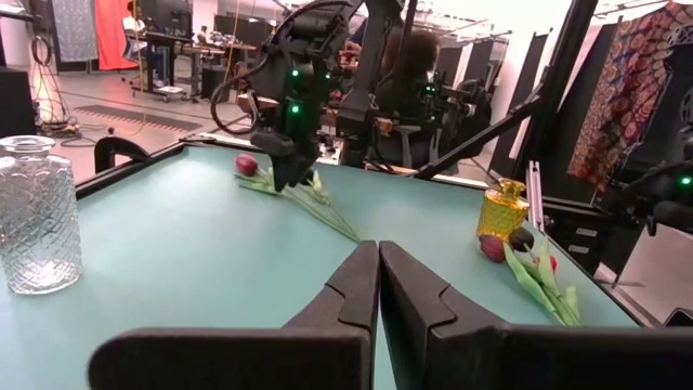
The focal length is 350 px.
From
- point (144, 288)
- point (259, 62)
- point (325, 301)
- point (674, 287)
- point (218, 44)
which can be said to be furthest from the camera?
point (218, 44)

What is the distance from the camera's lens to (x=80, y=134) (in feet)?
11.070

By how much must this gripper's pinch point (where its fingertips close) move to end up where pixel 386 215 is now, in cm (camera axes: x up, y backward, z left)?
(-1.0, -49.1, -5.3)

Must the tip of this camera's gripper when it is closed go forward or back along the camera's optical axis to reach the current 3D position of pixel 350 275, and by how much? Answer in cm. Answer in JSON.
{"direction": "back", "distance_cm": 3.1}

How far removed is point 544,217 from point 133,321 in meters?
0.707

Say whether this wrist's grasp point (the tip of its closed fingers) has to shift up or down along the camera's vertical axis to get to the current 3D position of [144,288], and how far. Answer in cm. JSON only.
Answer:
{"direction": "down", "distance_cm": 6.9}

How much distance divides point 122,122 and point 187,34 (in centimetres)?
157.4

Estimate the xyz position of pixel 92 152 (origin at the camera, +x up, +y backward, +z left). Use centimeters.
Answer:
(40.1, -303.2, 224.2)

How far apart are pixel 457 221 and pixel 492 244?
0.370 feet

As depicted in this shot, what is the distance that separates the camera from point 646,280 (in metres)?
2.438

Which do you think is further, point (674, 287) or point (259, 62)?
point (674, 287)

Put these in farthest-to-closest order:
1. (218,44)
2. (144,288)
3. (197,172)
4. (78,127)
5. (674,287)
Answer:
(218,44)
(78,127)
(674,287)
(197,172)
(144,288)

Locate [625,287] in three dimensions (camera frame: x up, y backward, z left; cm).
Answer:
(-66.8, -258.7, -206.2)

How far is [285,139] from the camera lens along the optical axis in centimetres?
50.0

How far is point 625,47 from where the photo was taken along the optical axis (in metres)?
2.609

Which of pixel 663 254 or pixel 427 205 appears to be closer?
pixel 427 205

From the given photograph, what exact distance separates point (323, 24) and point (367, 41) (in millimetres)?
228

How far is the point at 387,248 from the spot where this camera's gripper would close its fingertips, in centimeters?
1.5

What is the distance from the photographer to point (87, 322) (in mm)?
292

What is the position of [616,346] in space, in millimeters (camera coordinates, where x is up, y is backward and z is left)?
(-15, -35, -27)

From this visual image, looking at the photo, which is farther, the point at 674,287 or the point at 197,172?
the point at 674,287

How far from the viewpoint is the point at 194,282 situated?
0.360m

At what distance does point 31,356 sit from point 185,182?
365 millimetres

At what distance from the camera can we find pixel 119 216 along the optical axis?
455 millimetres

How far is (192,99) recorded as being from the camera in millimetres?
5215

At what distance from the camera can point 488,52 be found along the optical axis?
13.051 ft

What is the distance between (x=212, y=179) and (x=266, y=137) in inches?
7.57
